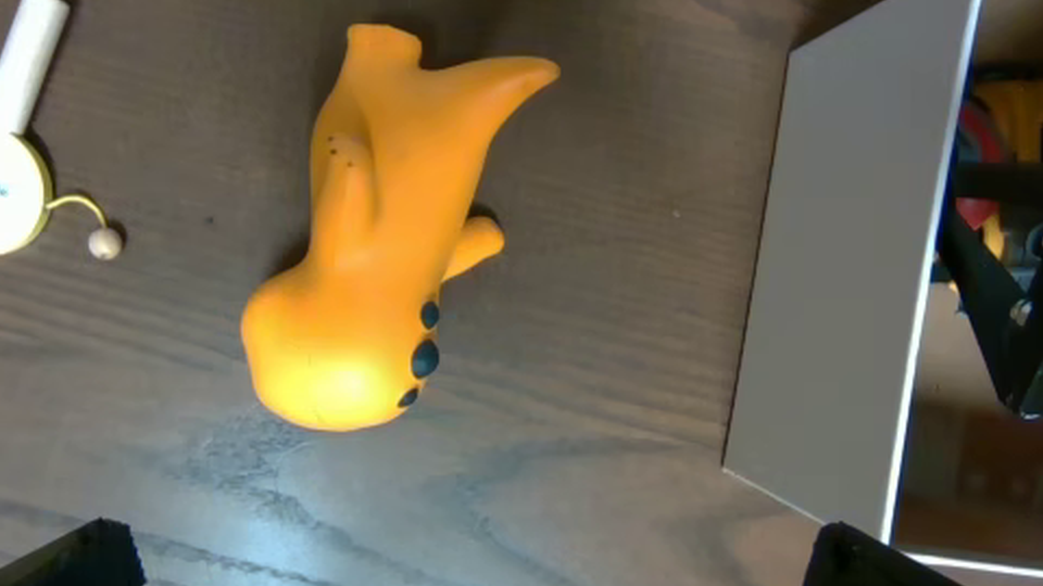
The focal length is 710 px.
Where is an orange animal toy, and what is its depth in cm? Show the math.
Location: (342, 313)
Edges: (318, 429), (451, 68)
Size in pixels = sqrt((451 - 318)^2 + (429 - 68)^2) = 385 px
Real size: about 12.9 cm
Distance = focal length * real size / size in pixels = 710 * 12.9 / 385 = 23.8 cm
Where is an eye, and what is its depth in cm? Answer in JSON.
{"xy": [424, 357], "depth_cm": 23.5}
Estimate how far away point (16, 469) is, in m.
0.275
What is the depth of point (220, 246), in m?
0.281
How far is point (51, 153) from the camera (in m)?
0.271
